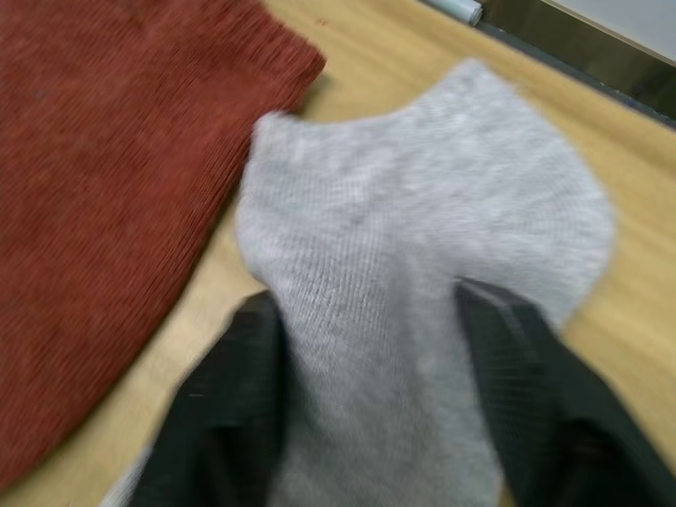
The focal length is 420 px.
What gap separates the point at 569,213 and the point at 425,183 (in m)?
0.044

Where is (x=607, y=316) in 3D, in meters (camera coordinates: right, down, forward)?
(0.075, 0.017, 0.115)

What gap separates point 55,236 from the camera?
0.105m

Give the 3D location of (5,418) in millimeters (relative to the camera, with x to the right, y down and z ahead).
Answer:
(-74, 37, 91)

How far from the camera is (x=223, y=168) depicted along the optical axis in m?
0.117

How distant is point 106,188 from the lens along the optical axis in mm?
112

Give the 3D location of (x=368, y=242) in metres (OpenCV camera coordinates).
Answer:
(0.006, -0.003, 0.095)

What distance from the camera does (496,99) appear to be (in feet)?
0.438

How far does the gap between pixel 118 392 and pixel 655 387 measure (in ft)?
0.450

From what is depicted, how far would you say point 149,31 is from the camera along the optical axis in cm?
13.0

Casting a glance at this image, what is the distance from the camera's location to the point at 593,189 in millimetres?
122

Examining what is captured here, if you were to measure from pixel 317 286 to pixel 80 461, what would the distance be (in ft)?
0.222

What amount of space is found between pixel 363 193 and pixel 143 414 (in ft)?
0.244

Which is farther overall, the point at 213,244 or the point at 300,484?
the point at 213,244

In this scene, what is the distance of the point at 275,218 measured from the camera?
0.096m

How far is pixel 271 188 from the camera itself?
0.334 ft

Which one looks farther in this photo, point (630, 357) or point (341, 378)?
point (630, 357)

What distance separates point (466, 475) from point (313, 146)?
8.4 centimetres

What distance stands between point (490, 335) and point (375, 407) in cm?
2.7

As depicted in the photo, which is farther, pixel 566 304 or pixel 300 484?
pixel 566 304

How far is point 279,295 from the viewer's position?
8.5 centimetres
